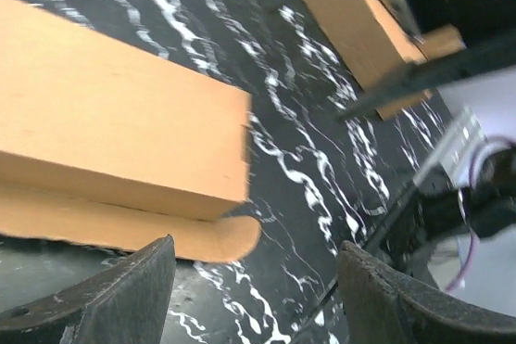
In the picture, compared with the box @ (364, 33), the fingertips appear lower.
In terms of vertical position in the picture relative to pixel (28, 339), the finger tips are further up.
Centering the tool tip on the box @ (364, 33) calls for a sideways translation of 13 cm right.
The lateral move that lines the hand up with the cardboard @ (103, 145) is 9 cm left.
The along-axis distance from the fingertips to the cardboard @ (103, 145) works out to 8 cm.
